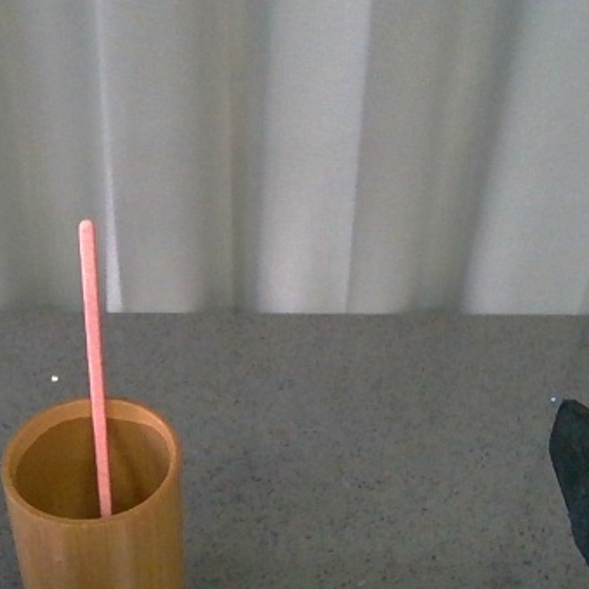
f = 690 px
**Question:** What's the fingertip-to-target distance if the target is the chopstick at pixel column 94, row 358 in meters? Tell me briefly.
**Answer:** Around 0.249 m to the chopstick at pixel column 94, row 358.

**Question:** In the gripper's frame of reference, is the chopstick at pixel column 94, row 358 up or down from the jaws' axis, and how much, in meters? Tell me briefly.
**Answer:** Go 0.142 m down.

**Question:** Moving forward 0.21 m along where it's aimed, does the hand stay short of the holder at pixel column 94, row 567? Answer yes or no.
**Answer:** No

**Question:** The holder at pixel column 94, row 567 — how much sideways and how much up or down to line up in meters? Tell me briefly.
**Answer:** It needs 0.052 m left and 0.189 m down.

